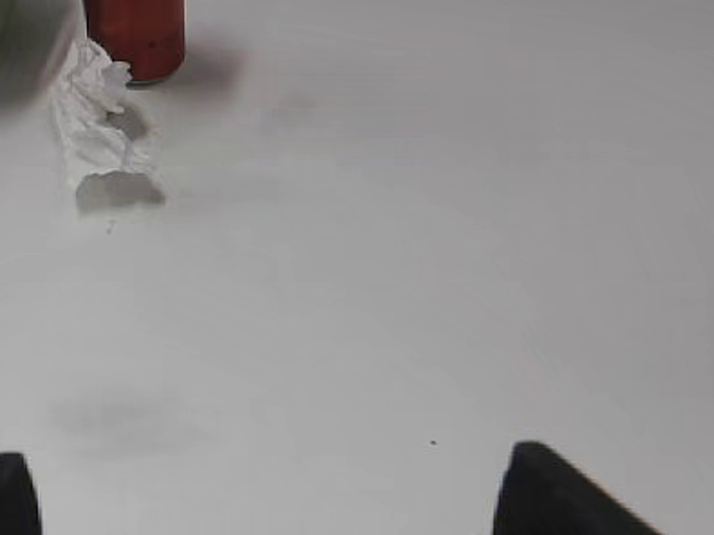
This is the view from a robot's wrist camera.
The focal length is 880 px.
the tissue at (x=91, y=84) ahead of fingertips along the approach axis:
37.9 centimeters.
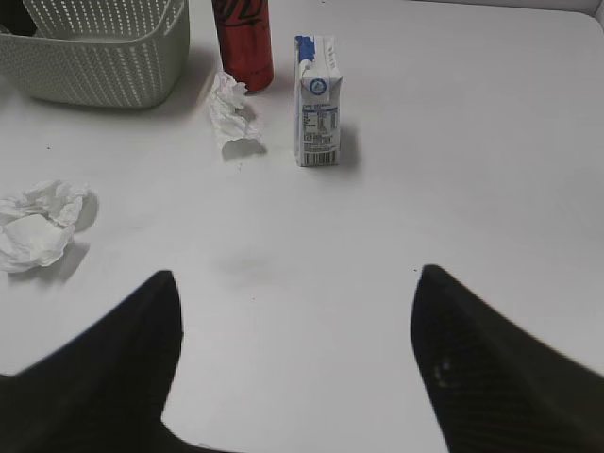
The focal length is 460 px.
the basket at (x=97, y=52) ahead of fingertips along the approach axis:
35.9 centimeters.
